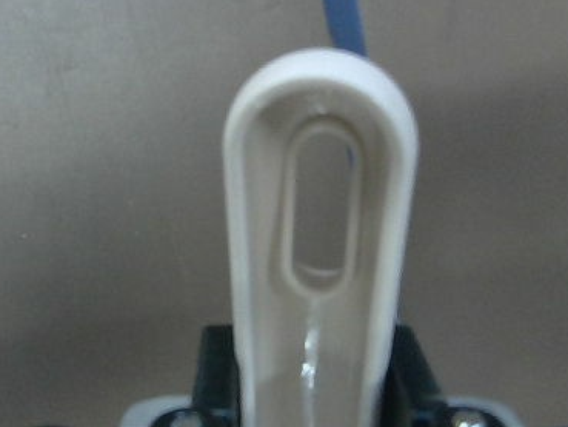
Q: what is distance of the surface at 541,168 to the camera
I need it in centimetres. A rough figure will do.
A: 22 cm
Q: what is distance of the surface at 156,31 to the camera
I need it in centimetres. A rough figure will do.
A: 22 cm
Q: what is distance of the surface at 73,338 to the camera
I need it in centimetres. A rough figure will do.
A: 25 cm
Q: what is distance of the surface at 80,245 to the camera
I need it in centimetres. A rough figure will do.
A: 24 cm
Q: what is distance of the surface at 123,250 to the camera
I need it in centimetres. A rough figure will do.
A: 24 cm
